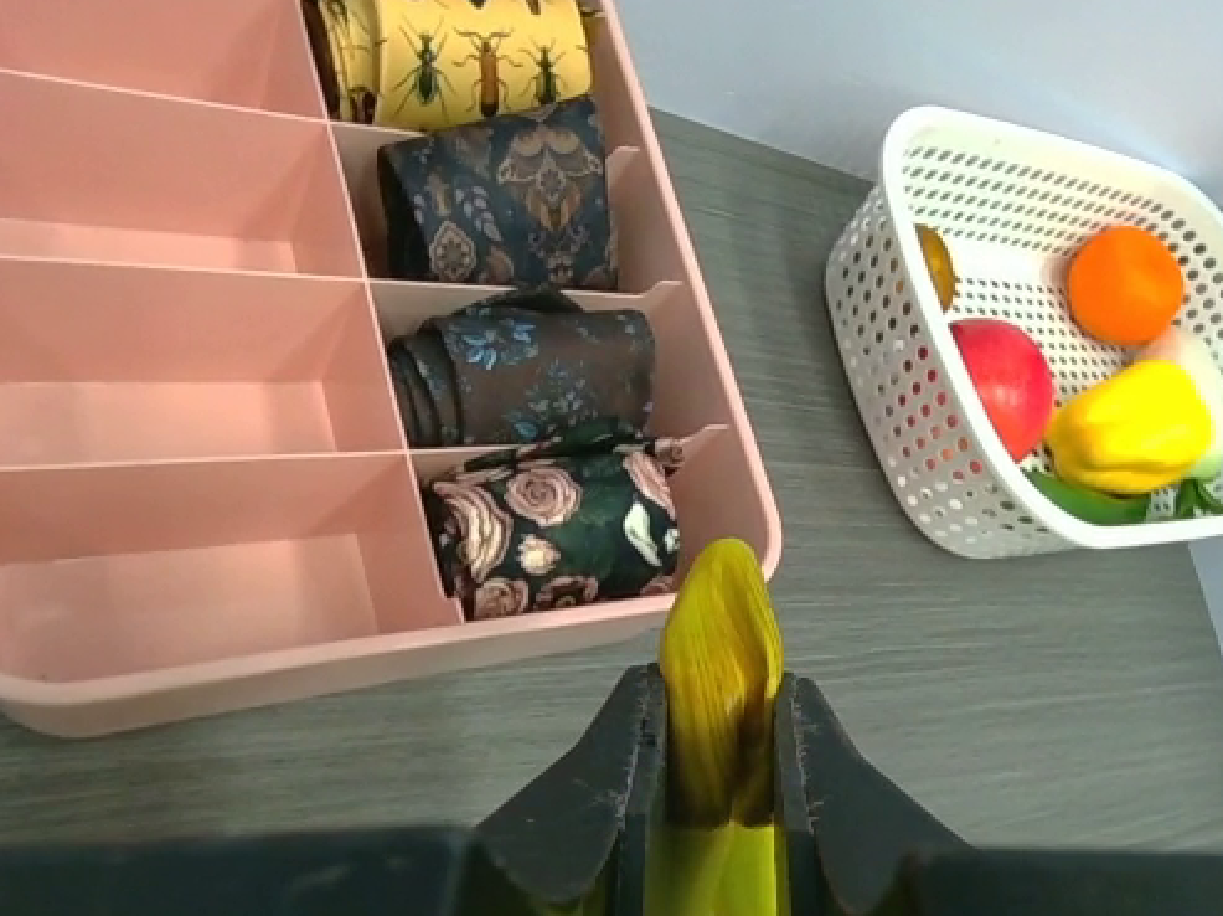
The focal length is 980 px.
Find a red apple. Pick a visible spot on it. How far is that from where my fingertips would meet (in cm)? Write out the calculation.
Where the fingertips would meet: pixel (729, 705), depth: about 14.9 cm
Red apple: pixel (1005, 366), depth: about 45.7 cm
Ahead = object depth - fingertip depth = 45.7 - 14.9 = 30.8 cm
Right of the fingertips: about 12.4 cm
Down from the fingertips: about -12.2 cm
Distance = sqrt(ahead^2 + right^2 + down^2) = sqrt(30.8^2 + 12.4^2 + (-12.2)^2) = 35.4 cm
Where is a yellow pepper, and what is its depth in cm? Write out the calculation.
Position in the image: (1132, 433)
Edge pixels: (1057, 474), (1200, 398)
Size in the image = sqrt((1200 - 1057)^2 + (474 - 398)^2) = 162 px
True size: about 9.0 cm
Depth = focal length * true size / size in the image = 980 * 9.0 / 162 = 54.4 cm
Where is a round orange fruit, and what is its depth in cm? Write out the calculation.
Position in the image: (1122, 284)
Edge pixels: (1091, 335), (1156, 238)
Size in the image = sqrt((1156 - 1091)^2 + (335 - 238)^2) = 117 px
True size: about 7.2 cm
Depth = focal length * true size / size in the image = 980 * 7.2 / 117 = 60.3 cm
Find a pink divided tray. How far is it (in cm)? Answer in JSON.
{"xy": [189, 525], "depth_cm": 29.0}
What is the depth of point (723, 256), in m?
0.492
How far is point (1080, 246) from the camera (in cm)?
64.7
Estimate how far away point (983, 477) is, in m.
0.436
